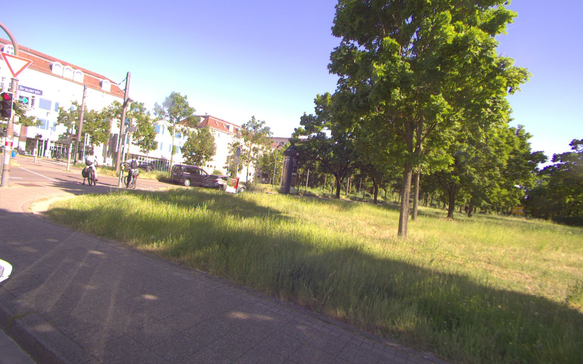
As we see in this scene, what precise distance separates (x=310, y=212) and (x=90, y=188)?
34.3 ft

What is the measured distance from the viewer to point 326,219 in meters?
13.1

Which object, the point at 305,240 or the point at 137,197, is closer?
the point at 305,240

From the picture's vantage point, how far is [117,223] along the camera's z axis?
5952mm

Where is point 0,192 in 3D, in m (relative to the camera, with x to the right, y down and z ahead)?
(-9.12, 0.08, 9.35)

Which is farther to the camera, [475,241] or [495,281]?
[475,241]

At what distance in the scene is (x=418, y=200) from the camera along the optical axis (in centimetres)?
1789

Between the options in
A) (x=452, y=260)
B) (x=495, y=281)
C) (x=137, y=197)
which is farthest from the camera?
(x=137, y=197)

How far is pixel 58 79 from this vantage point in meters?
52.0

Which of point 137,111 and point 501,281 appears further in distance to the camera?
point 137,111

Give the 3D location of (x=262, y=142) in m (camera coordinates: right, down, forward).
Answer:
(-3.81, -5.76, 37.43)

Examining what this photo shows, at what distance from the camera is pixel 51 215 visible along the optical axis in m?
7.30

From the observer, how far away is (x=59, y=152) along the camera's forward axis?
58.6m

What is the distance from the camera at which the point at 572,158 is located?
2312cm

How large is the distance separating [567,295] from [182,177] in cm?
2554

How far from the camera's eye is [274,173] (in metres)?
77.3

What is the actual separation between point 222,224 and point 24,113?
50729mm

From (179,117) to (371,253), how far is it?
26.4m

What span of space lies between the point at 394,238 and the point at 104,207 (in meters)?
8.13

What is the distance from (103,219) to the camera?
612 cm

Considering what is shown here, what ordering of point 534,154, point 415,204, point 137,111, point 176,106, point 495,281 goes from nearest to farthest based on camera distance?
point 495,281 < point 415,204 < point 534,154 < point 176,106 < point 137,111

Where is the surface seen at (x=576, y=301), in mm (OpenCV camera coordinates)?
(4650, 1752, 4915)

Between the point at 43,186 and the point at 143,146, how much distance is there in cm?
4492
